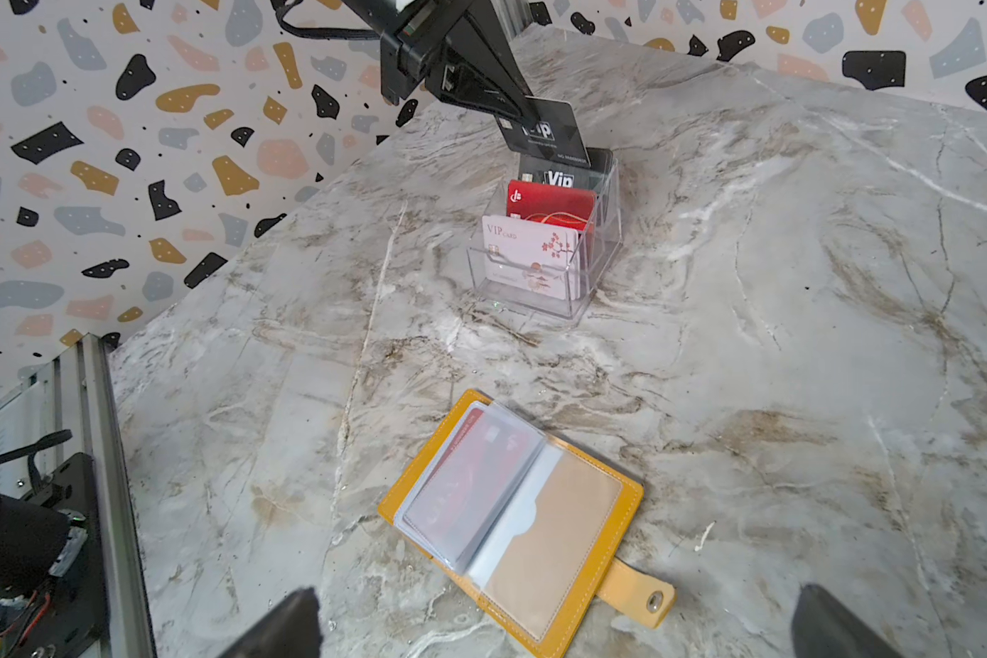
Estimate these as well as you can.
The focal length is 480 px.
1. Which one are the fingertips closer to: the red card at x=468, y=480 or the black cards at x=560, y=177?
red card
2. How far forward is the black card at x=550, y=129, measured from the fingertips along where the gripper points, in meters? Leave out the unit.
0.330
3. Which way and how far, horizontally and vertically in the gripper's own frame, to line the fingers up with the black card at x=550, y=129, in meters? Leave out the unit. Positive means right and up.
(-0.001, 0.057)
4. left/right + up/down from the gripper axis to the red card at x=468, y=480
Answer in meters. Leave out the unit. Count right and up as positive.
(-0.056, -0.133)
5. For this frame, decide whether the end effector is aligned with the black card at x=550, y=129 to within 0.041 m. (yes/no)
No.
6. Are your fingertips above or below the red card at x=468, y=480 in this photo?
Below.
